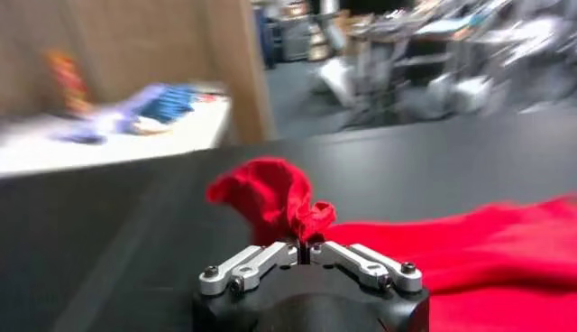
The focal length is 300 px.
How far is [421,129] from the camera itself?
0.598 m

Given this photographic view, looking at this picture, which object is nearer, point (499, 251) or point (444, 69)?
point (499, 251)

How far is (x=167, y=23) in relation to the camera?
1.217 meters

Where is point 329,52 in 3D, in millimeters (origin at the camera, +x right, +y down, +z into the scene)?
(520, -1479, 3829)

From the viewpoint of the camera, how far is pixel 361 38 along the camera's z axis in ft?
8.055

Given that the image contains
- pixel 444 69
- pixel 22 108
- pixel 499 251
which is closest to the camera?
pixel 499 251

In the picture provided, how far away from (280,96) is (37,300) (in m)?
3.711

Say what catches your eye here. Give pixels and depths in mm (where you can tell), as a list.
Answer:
- red fabric (279, 195)
- shirt (505, 248): 276 mm

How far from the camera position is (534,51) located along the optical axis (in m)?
1.510

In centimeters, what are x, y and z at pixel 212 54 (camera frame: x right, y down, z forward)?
(-34.0, -49.5, 129.9)

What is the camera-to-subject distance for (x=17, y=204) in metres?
0.525

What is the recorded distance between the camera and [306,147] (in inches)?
23.04

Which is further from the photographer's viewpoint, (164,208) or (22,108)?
(22,108)

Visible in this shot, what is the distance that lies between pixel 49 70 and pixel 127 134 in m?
0.715

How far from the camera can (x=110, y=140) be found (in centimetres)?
76.9

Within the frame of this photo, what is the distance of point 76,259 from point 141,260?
0.313ft

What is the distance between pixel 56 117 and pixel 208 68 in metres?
0.611

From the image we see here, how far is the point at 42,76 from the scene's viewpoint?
3.849 feet
